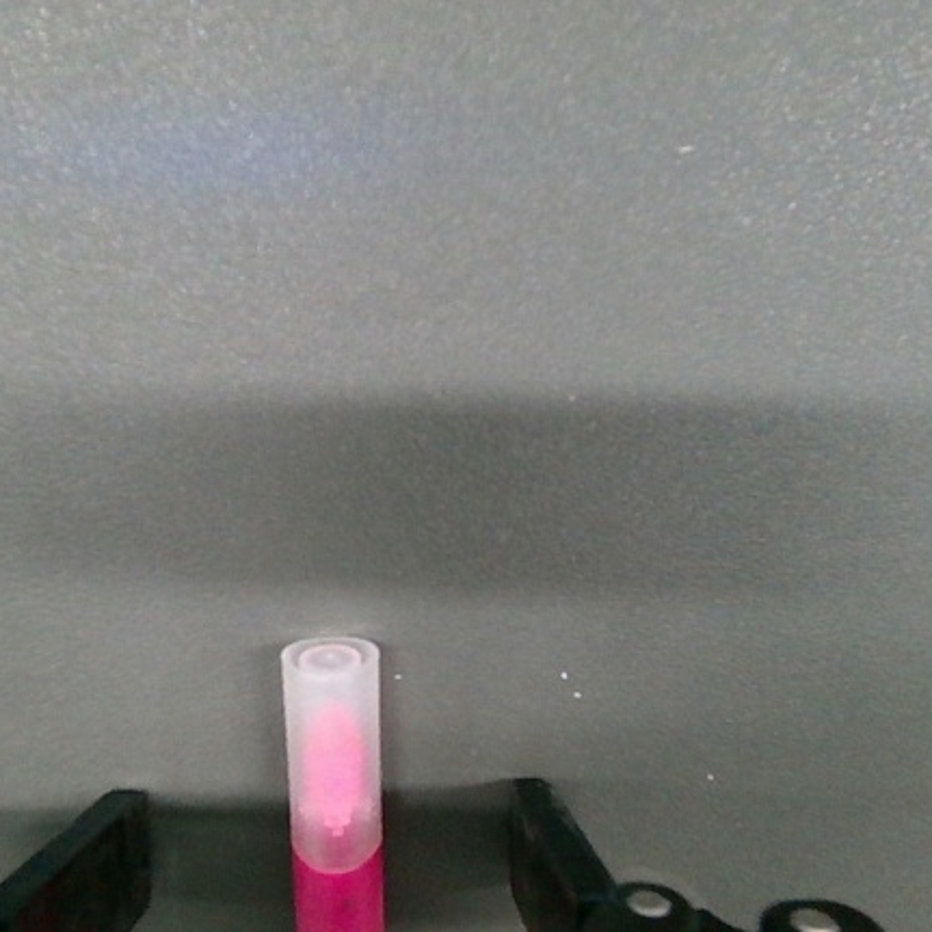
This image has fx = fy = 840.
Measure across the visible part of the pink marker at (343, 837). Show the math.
Real span ≈ 1.5 cm
Edge pixels: (293, 839), (381, 837)
Apparent span = √((381 - 293)² + (839 - 837)²) = 88 px
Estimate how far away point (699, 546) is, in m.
0.14
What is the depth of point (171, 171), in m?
0.12
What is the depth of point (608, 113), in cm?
11.6
